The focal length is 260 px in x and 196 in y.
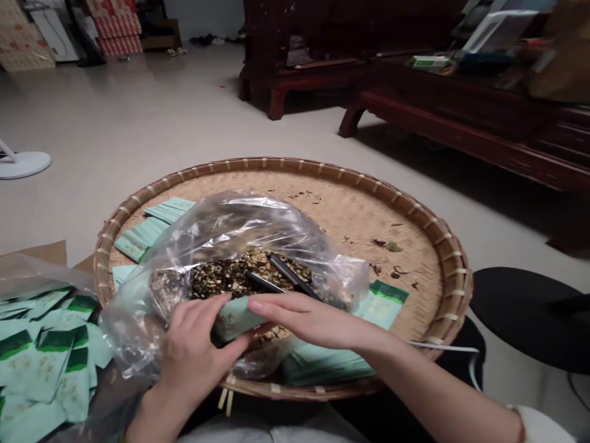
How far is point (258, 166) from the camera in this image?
740 millimetres

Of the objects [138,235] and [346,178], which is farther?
[346,178]

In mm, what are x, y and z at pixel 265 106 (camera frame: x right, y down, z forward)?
(-236, -1191, 1982)

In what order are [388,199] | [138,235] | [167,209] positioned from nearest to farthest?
[138,235] < [167,209] < [388,199]

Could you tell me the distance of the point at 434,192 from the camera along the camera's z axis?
1540mm

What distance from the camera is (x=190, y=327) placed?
0.26 meters

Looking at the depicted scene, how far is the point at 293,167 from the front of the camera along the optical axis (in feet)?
2.42

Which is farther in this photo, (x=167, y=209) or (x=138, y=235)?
(x=167, y=209)

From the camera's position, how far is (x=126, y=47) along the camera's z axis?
10.744ft

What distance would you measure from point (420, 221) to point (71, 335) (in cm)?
73.4

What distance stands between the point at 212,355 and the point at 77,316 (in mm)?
345

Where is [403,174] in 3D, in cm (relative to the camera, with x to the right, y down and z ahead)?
(55.1, -33.7, 159.5)

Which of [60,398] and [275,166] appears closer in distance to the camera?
[60,398]

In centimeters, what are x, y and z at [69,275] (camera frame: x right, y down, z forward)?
(-45.2, 15.0, 41.9)

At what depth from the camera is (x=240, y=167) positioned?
73.1 centimetres

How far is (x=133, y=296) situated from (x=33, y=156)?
169.8cm

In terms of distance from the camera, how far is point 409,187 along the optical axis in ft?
5.05

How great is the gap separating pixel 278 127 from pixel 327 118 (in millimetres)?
376

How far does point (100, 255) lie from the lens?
40.9cm

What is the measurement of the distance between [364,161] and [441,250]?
1.18 m

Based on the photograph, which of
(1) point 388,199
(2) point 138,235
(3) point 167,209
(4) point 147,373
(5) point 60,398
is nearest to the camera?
(4) point 147,373

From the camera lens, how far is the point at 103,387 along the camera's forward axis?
0.35m

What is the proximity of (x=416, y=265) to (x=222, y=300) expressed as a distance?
41.3 cm
